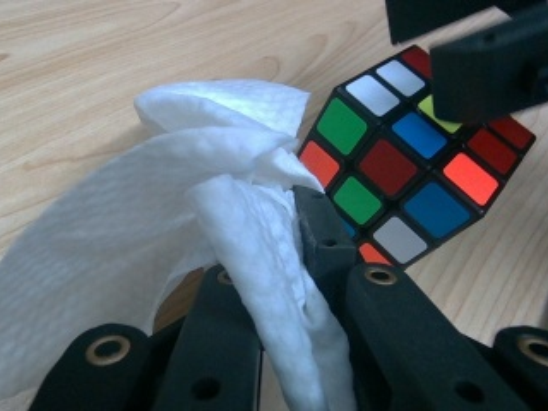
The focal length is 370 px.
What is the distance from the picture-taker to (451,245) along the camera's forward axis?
173 mm

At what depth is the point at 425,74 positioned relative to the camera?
132mm

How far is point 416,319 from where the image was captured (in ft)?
0.21

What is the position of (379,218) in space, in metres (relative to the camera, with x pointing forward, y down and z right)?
(0.121, 0.004, 0.033)

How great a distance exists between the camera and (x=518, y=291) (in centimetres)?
17.1

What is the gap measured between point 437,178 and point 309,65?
0.13 meters

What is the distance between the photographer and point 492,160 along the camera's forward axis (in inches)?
4.75

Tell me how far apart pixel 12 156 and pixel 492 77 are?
0.498 ft

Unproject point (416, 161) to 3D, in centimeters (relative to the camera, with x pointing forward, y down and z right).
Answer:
(11.7, -1.3, 4.3)

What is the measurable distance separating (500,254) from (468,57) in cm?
12.4

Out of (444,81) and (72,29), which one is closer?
(444,81)

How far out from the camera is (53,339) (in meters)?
0.08

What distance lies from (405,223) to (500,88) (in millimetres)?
51

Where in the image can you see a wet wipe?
(170, 232)

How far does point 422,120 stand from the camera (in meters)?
0.12

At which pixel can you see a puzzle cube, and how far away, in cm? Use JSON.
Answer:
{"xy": [410, 172], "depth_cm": 11.9}

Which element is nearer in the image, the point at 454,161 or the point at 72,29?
the point at 454,161

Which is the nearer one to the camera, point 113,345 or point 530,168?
point 113,345

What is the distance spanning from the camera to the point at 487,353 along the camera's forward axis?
6.3cm
